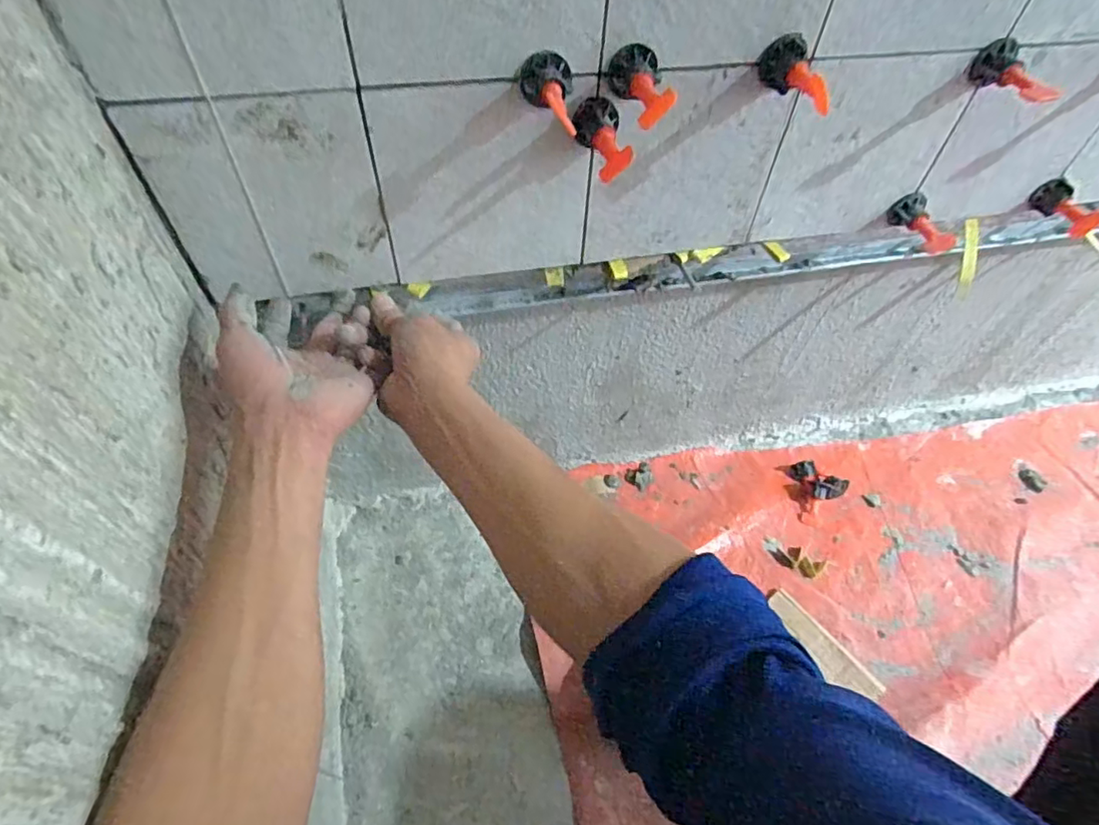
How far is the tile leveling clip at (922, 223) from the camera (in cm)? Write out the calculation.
Edges: (898, 199), (939, 254)
Physical size ~ 6.2 cm
Size in the image = sqrt((939 - 898)**2 + (254 - 199)**2) = 69 px
Focal length ~ 580 px
Depth = focal length * physical size / size in the image = 580 * 6.2 / 69 = 52.1 cm
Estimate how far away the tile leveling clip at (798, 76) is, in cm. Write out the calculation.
Edges: (783, 34), (822, 115)
Physical size ~ 5.9 cm
Size in the image = sqrt((822 - 783)**2 + (115 - 34)**2) = 90 px
Depth = focal length * physical size / size in the image = 580 * 5.9 / 90 = 38.0 cm
